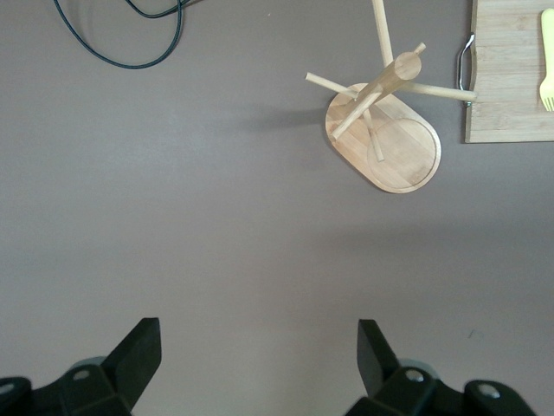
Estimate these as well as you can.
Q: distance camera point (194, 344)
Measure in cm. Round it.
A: 65 centimetres
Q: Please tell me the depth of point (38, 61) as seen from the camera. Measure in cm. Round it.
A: 58 centimetres
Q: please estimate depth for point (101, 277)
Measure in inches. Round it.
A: 25 inches
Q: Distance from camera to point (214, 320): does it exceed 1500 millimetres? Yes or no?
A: No
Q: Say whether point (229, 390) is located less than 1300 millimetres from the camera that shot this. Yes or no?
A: Yes
